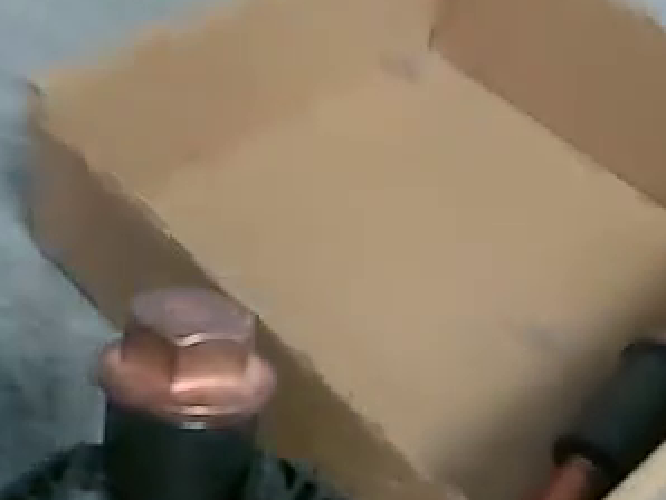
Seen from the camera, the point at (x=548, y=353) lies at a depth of 259 mm.
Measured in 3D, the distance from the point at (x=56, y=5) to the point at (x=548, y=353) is 201 mm.
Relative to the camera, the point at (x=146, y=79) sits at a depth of 242 mm.
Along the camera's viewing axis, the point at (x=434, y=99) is 327 mm out.
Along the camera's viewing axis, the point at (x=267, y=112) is 288 mm out.
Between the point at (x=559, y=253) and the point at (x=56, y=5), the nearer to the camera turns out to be the point at (x=559, y=253).
